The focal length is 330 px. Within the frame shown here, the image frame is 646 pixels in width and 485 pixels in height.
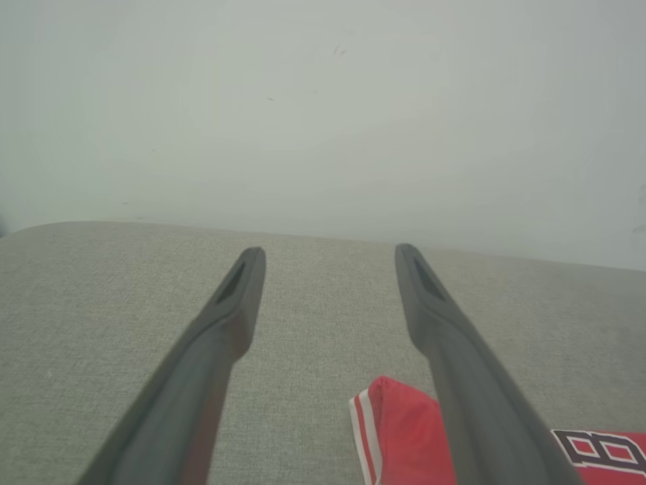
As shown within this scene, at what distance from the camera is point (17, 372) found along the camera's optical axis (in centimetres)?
24.3

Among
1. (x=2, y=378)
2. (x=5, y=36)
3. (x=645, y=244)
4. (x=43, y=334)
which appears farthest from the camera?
(x=645, y=244)

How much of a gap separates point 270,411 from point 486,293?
288 millimetres

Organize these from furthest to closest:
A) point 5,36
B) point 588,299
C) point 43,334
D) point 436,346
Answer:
point 5,36
point 588,299
point 43,334
point 436,346

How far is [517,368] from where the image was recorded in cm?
28.6

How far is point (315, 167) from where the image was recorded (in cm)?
63.2

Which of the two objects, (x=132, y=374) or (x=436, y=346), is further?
(x=132, y=374)

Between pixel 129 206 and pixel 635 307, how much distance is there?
85.4cm

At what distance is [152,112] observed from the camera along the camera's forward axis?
587 millimetres

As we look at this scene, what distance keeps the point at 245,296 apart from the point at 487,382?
0.057 m

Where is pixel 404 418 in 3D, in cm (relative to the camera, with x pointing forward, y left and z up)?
(19.6, -4.8, -10.5)

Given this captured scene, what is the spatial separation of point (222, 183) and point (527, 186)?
620mm

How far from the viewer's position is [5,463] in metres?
0.191

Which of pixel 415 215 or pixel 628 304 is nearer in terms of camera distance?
pixel 628 304

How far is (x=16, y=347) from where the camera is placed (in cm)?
26.2

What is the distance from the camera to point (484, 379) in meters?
0.060

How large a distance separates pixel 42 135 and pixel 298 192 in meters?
0.472

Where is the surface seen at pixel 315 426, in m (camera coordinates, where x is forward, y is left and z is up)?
(0.229, 0.005, -0.125)

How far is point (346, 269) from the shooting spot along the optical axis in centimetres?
40.8

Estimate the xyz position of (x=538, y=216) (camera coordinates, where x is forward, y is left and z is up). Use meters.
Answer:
(0.686, -0.473, 0.057)

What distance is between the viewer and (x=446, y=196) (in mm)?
662

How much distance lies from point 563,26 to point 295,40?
0.467 metres

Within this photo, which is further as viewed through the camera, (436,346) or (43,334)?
(43,334)
